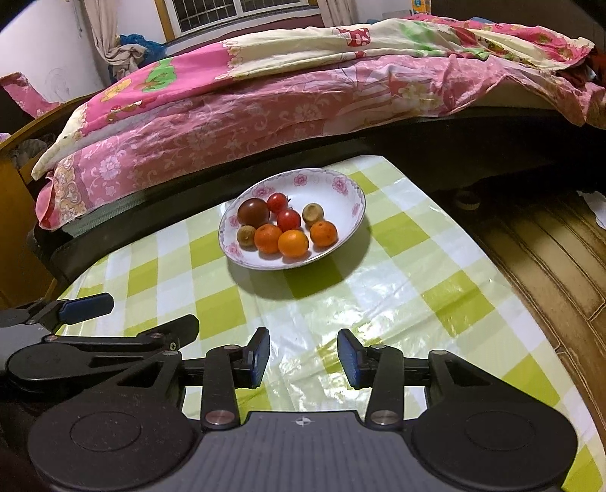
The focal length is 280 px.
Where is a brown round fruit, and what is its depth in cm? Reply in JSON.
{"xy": [245, 236], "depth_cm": 33.2}
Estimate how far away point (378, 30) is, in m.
0.396
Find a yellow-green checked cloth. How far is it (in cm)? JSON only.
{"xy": [411, 284], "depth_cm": 26.9}
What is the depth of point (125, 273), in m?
0.380
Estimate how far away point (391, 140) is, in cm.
43.3
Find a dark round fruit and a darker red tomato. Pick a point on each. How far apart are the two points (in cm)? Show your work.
Dark round fruit: at (253, 212), depth ≈ 34.3 cm
Darker red tomato: at (289, 219), depth ≈ 33.0 cm
Gap across the image ≈ 4.7 cm
Depth gap = 34.3 - 33.0 = 1.3 cm
Total distance = sqrt(gap across the image^2 + depth gap^2) = sqrt(4.7^2 + 1.3^2) = 4.9 cm
